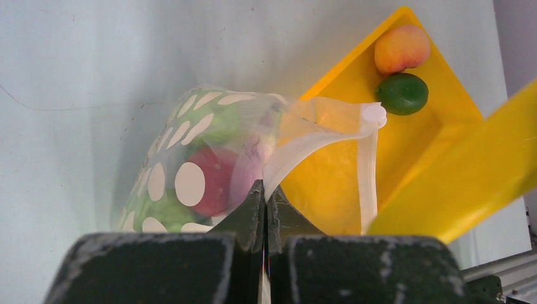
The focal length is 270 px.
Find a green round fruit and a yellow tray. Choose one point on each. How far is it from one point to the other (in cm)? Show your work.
Green round fruit: pixel (401, 92), depth ~ 42.1 cm
Yellow tray: pixel (418, 135), depth ~ 49.1 cm
Gap in the image plane ~ 9.1 cm
Depth gap = 49.1 - 42.1 = 7.0 cm
Straight-line distance = sqrt(gap in the image plane**2 + depth gap**2) = sqrt(9.1**2 + 7.0**2) = 11.5 cm
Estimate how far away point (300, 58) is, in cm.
42.2
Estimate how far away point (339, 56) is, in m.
0.449
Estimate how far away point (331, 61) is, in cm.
44.2
